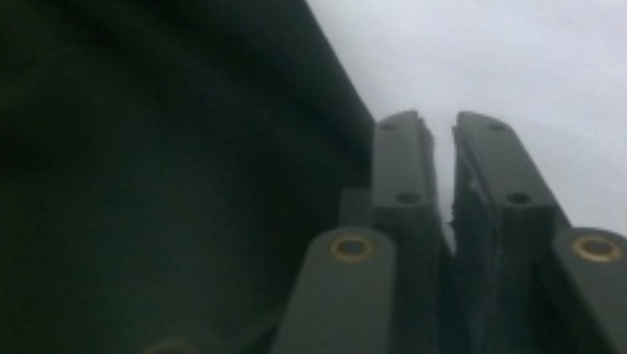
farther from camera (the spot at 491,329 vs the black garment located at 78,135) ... black garment located at 78,135
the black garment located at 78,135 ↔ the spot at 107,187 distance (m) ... 0.019
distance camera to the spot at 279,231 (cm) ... 13.8
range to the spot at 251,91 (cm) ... 15.4
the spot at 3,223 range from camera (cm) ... 14.4
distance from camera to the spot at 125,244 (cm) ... 13.9
